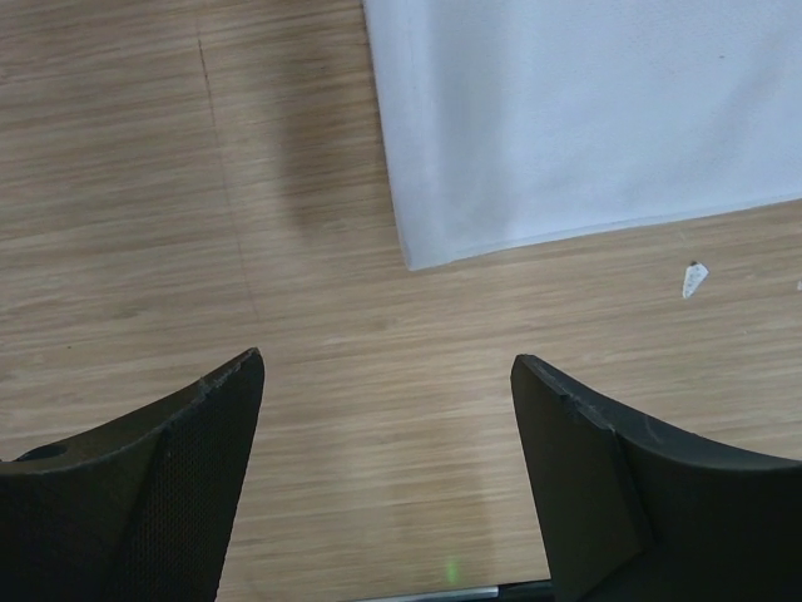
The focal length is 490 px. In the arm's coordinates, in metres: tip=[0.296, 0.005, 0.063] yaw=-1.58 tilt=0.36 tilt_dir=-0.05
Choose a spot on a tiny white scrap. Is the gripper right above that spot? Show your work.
Tiny white scrap: pixel (697, 272)
Going straight down, the gripper lands at: (389, 286)
Error right in the picture ≈ 0.122 m
Error up in the picture ≈ 0.005 m
Picture right, in the arm's axes = (cos(yaw), sin(yaw)) = (cos(-1.58), sin(-1.58)) = (-0.009, -1.000)
Picture up, in the arm's axes = (-sin(yaw), cos(yaw)) = (1.000, -0.009)
Move = error right × picture right + error up × picture up = 0.122 × (-0.009, -1.000) + 0.005 × (1.000, -0.009) = (0.004, -0.122) m
New position = tip + move = (0.296, 0.005) + (0.004, -0.122) = (0.300, -0.117) m
Distance to move = √(0.004² + (-0.122)²) = 0.122 m
Lined up (within 0.02 m)? 0.122 ≥ 0.02, so no
